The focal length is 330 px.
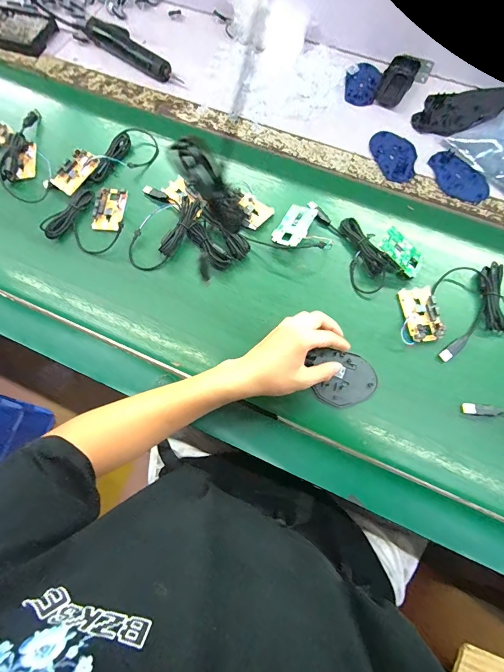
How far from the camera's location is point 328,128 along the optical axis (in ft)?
1.96

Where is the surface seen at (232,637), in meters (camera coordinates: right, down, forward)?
(-0.013, 0.202, 0.224)

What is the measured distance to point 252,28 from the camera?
65.7cm

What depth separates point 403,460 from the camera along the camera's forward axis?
418 mm

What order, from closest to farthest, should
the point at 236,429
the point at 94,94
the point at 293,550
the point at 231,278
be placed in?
the point at 293,550 < the point at 236,429 < the point at 231,278 < the point at 94,94

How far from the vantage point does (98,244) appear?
53.0 cm

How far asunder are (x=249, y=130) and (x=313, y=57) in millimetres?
230

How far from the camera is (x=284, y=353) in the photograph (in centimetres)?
38.1

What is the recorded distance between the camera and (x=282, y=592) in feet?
0.94

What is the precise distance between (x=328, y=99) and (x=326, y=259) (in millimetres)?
345

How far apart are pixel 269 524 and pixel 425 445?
0.721 ft

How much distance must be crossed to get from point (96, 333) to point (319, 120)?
21.20 inches

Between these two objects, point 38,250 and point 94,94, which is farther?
point 94,94

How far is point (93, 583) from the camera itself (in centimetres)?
24.6

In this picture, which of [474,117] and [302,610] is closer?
[302,610]

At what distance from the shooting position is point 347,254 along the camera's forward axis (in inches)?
19.97

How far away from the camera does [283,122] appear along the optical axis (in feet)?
1.96

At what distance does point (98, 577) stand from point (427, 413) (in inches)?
15.64

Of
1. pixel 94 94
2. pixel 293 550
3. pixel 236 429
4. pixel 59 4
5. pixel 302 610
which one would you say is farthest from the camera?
pixel 59 4

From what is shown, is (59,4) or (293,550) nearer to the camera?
(293,550)

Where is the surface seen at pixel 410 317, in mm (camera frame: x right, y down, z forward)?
(224, -26, 469)

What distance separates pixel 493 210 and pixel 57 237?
70.3 centimetres

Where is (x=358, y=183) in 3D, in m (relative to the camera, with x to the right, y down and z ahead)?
(0.181, -0.259, 0.559)
